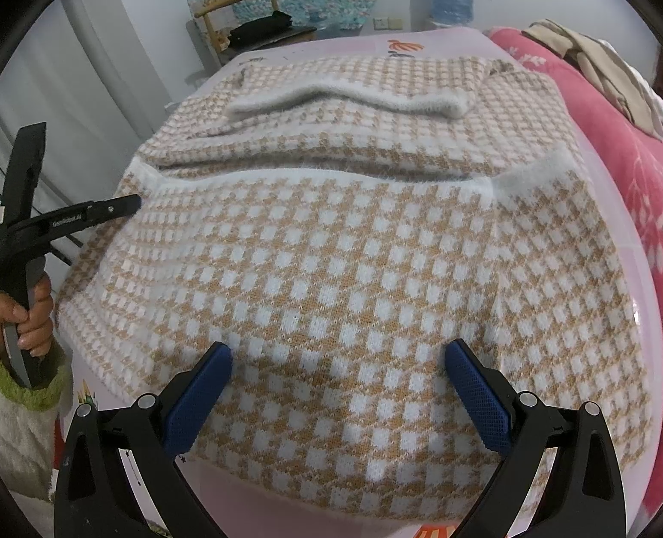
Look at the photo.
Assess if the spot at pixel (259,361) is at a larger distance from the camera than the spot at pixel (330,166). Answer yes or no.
no

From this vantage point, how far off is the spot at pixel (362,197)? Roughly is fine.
11 cm

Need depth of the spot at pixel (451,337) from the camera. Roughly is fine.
9 cm

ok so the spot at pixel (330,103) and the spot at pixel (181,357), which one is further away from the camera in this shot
the spot at pixel (330,103)

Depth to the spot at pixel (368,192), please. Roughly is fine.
11 cm

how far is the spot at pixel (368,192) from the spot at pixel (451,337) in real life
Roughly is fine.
7 cm

